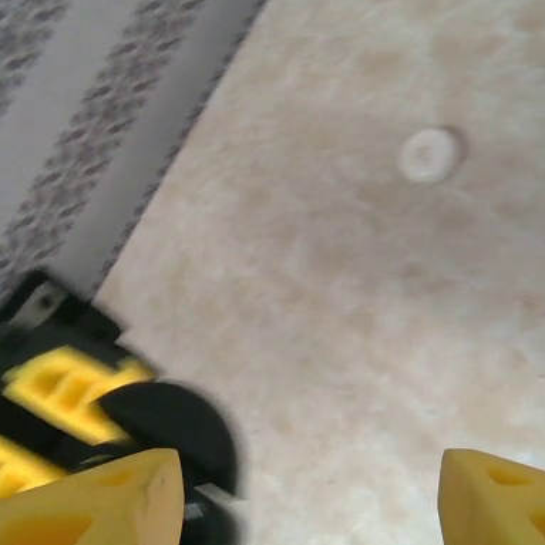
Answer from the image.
- Work out how far the small white round disc is from the camera's viewpoint. Give it in inches.
- It's roughly 17.9 inches from the lens.
- Find the true width of the small white round disc. Give it in inches.
- Somewhere near 2.2 inches.
